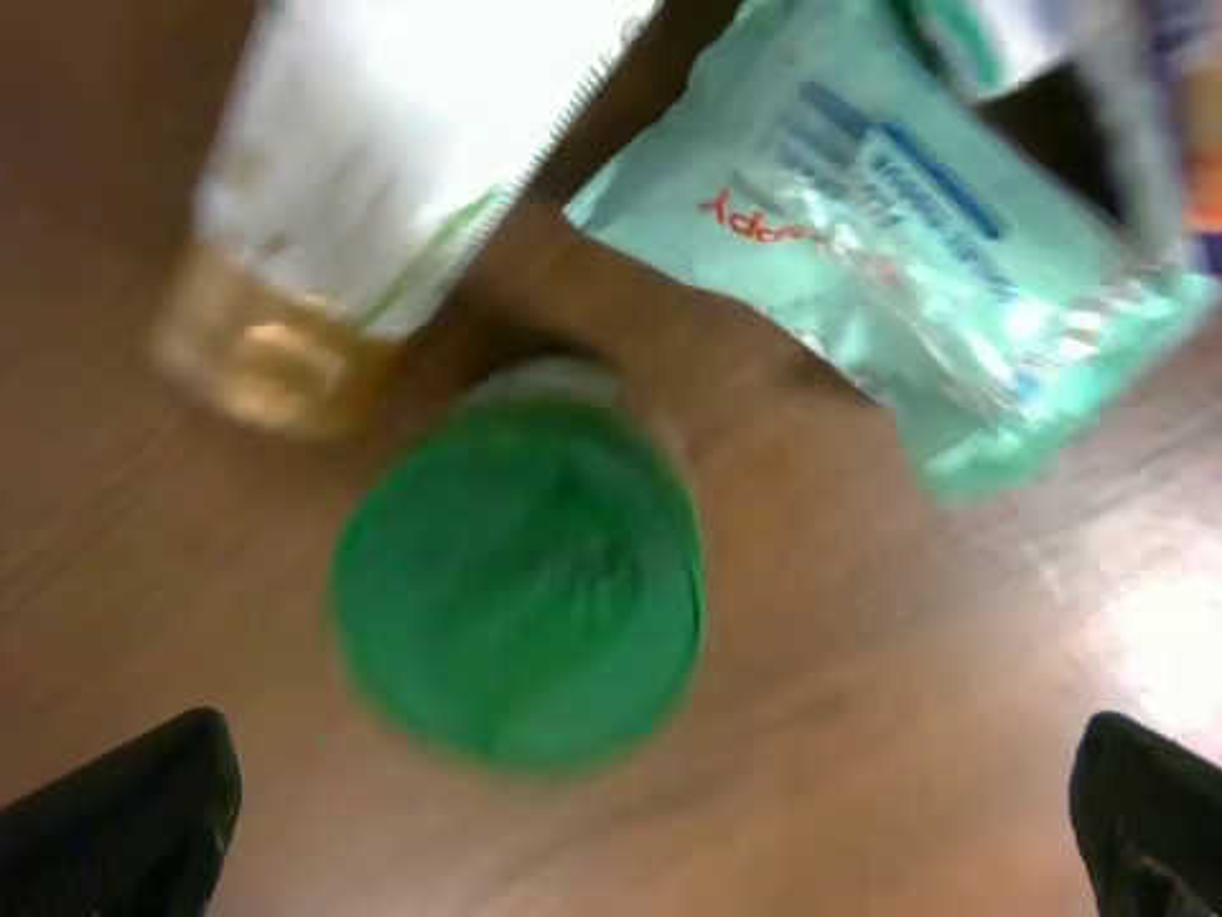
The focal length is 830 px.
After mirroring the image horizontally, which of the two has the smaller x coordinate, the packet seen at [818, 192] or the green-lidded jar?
the packet

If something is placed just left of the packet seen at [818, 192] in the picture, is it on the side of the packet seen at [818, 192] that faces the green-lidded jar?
yes

